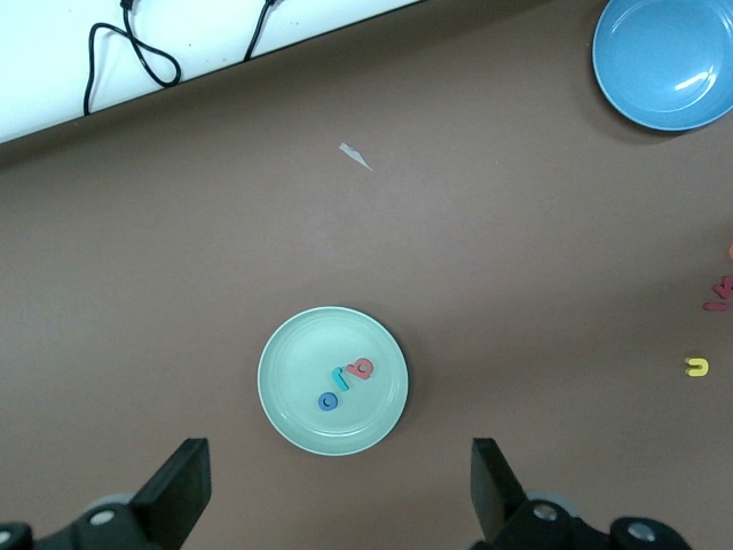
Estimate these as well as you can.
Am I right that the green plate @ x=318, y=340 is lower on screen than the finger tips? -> no
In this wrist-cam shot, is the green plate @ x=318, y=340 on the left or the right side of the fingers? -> left
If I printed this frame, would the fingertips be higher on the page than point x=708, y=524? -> yes
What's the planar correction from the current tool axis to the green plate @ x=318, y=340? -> 0.059 m to the left, 0.057 m down
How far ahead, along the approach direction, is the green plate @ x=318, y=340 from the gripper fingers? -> 0.427 m
